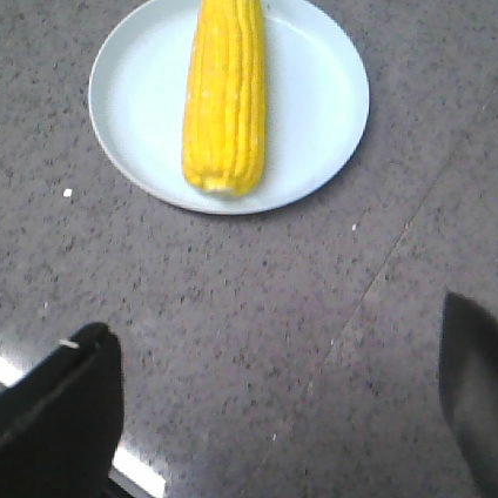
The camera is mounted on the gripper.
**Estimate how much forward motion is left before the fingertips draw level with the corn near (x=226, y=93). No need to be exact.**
25cm

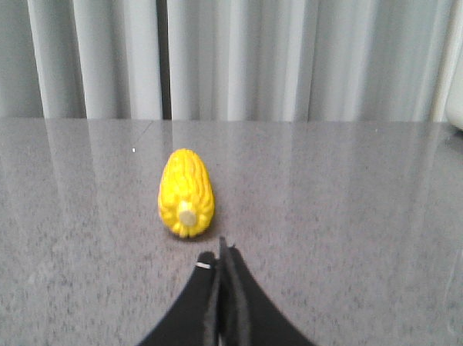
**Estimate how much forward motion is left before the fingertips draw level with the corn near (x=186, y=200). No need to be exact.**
19cm

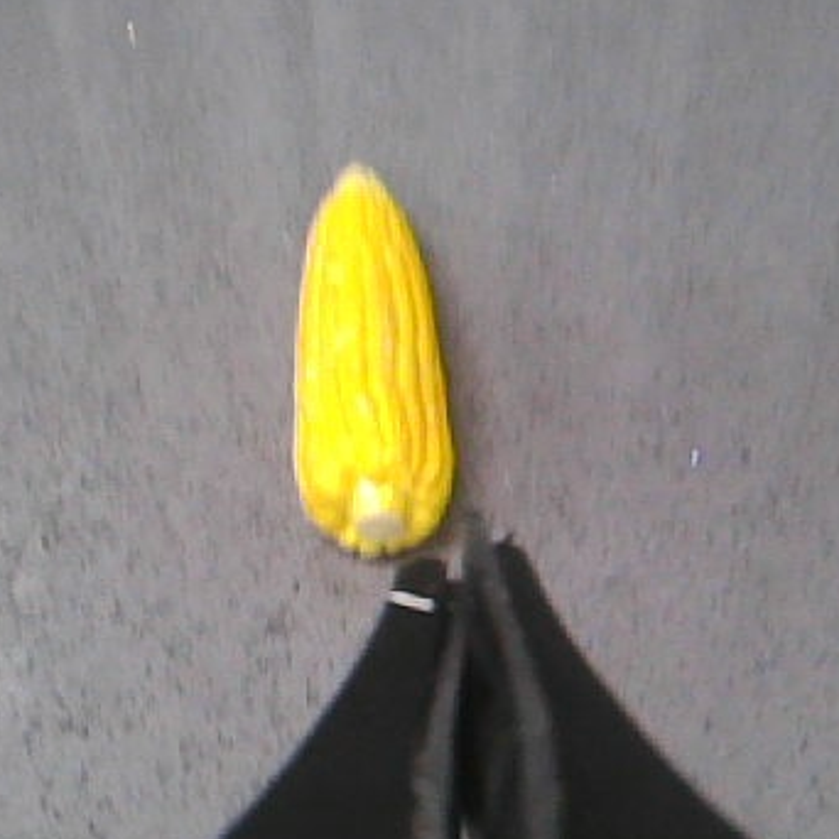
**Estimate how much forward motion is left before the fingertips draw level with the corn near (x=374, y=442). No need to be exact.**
23cm

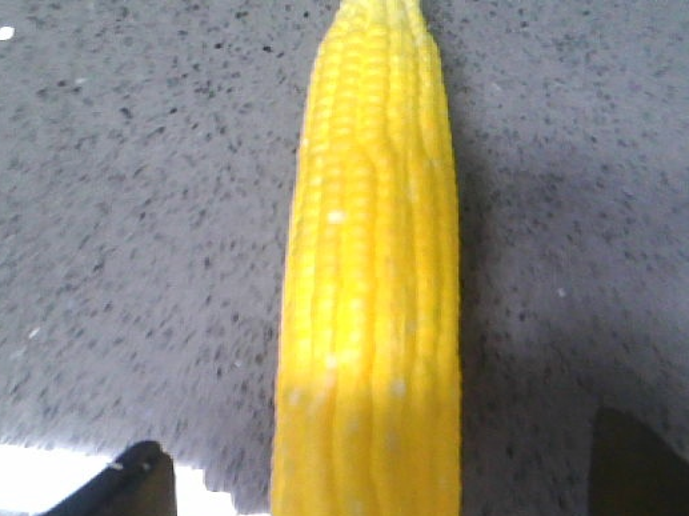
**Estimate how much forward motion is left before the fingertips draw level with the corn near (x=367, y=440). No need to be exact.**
4cm

